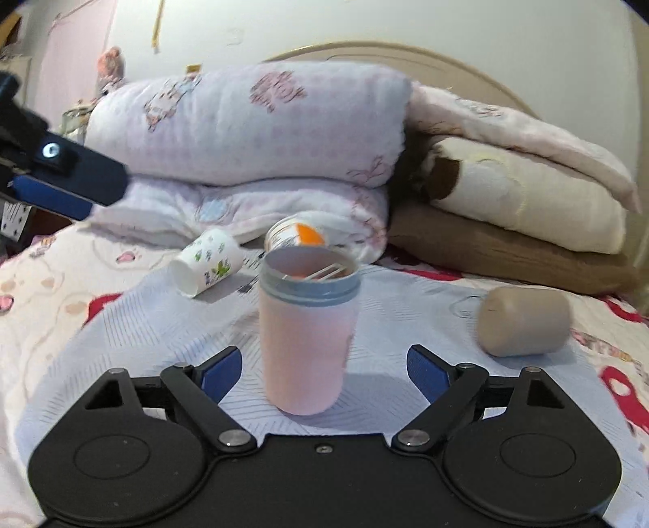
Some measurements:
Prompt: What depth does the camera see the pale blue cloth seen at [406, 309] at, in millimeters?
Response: 363 mm

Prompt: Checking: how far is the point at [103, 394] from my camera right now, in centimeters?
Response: 6.9 cm

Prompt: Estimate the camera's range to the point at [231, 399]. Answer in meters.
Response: 0.214 m

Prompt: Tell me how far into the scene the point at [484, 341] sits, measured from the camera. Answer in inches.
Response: 11.2 in

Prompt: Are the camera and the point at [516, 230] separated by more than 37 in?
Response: no

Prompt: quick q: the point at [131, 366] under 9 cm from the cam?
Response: no

